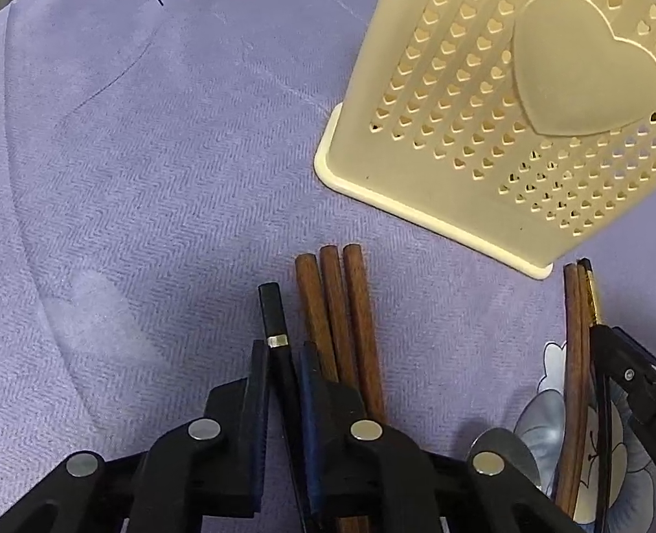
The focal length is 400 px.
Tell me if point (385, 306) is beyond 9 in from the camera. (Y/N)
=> N
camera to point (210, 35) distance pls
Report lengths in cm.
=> 19.7 cm
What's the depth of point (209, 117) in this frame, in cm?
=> 16.8 cm
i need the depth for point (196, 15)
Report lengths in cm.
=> 20.3 cm
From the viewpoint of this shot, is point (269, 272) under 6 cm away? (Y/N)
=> N
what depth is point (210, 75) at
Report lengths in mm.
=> 181 mm
